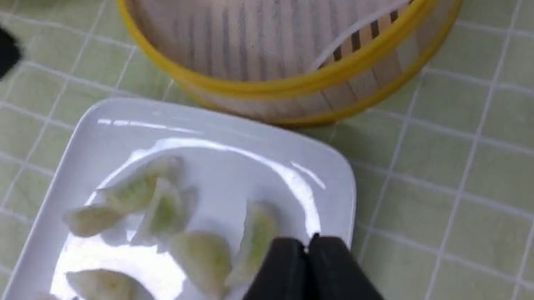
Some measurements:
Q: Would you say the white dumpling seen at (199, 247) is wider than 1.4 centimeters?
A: yep
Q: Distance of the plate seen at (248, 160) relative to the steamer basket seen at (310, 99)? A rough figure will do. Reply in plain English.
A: ~7 centimeters
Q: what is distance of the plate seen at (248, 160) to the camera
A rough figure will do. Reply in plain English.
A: Around 45 centimeters.
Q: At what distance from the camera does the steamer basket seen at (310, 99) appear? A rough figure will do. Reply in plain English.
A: Around 41 centimeters.
